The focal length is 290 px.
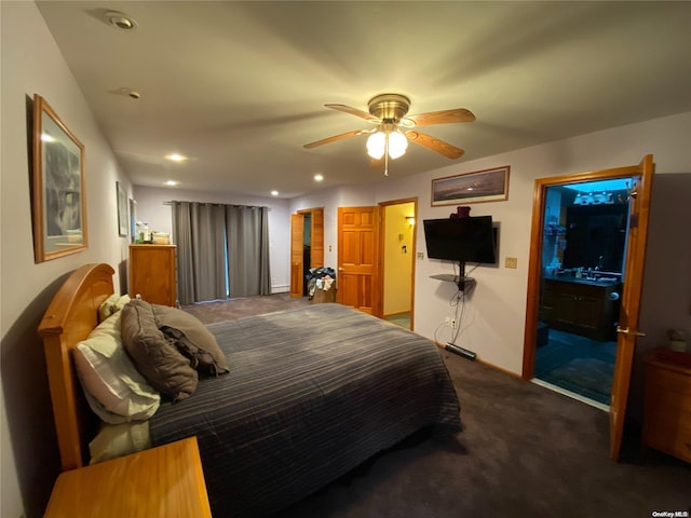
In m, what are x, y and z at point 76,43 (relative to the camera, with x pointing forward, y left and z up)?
(1.37, 1.28, 1.02)

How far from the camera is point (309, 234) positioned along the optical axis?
7.12 m

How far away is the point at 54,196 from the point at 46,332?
662 mm

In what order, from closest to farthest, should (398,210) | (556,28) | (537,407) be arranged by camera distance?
(556,28) < (537,407) < (398,210)

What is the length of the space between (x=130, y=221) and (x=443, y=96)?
4.28m

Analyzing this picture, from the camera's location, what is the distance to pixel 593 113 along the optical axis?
2092mm

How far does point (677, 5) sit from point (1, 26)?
7.82ft

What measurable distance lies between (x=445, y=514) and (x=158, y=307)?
2.08 meters

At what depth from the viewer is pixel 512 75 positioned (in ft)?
5.24

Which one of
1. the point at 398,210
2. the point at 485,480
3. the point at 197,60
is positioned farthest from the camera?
the point at 398,210

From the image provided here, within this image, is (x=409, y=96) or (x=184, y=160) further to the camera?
(x=184, y=160)

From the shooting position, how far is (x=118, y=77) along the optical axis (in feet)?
5.49

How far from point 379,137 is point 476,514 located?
7.39 ft

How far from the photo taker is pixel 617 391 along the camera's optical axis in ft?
6.66

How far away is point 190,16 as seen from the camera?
3.94ft

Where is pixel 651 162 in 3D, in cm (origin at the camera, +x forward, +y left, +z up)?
(175, -186, 59)

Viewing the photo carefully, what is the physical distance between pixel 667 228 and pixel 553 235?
2603 millimetres

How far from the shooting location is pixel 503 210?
315 cm

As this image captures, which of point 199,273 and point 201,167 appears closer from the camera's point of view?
point 201,167

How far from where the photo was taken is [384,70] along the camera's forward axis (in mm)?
1566

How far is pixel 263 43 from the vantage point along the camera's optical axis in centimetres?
137

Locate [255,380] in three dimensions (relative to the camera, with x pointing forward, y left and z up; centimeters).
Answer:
(160, 50, -67)

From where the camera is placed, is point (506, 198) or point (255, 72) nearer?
point (255, 72)
